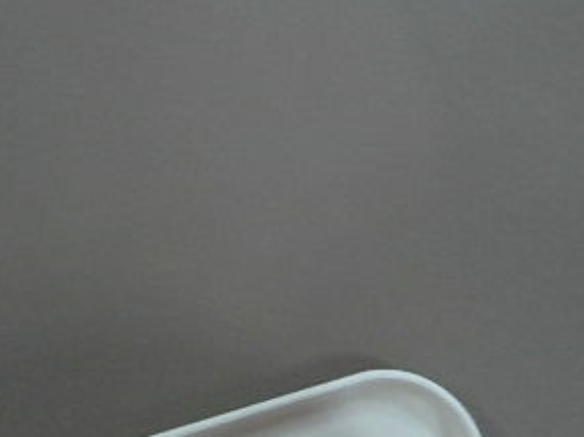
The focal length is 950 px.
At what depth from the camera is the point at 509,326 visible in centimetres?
33.8

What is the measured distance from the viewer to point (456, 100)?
13.63 inches

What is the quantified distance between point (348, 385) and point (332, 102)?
0.100 meters

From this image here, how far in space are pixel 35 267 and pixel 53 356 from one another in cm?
3.0

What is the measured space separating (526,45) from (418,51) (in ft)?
0.140

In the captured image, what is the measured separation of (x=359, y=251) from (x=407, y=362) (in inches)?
1.68

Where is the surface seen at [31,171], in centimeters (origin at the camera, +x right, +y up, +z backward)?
(-8.6, 1.5, -31.6)

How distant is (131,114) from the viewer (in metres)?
0.324

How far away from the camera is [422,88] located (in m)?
0.345

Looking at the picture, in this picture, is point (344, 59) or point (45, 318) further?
point (344, 59)

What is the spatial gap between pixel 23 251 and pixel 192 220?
5.6cm

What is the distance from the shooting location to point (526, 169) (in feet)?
1.140

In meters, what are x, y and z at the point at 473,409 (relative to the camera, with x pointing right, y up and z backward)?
(0.064, -0.067, -0.331)

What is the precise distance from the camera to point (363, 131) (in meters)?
0.338

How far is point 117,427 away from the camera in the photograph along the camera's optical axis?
30.8cm

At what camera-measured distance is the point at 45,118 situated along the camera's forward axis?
0.319 metres

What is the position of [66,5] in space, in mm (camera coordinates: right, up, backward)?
(-77, 73, -325)

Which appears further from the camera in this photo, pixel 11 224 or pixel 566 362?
pixel 566 362

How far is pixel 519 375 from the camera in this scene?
33.6cm

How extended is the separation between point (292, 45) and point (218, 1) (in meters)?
0.030
